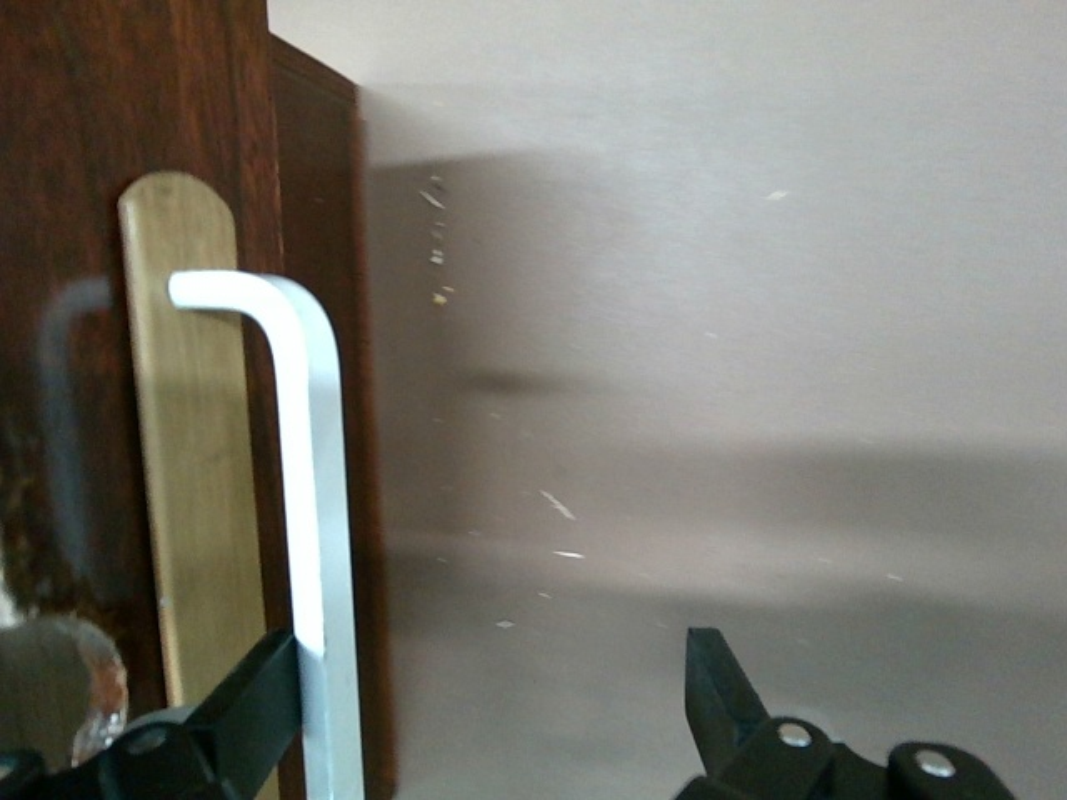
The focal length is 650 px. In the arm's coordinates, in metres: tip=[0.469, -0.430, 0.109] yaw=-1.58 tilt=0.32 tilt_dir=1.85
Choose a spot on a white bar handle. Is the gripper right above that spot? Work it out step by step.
White bar handle: pixel (294, 324)
Spot straight below the gripper: (599, 505)
Gap right in the picture ≈ -0.030 m
Gap up in the picture ≈ 0.085 m
Picture right, in the arm's axes = (cos(yaw), sin(yaw)) = (cos(-1.58), sin(-1.58)) = (-0.009, -1.000)
Picture up, in the arm's axes = (-sin(yaw), cos(yaw)) = (1.000, -0.009)
Move = gap right × picture right + gap up × picture up = -0.030 × (-0.009, -1.000) + 0.085 × (1.000, -0.009) = (0.085, 0.029) m
Target = tip + move = (0.469, -0.430) + (0.085, 0.029) = (0.554, -0.401) m
Length of the move = √(0.085² + 0.029²) = 0.090 m
Lined up (within 0.02 m)? 0.090 ≥ 0.02, so no
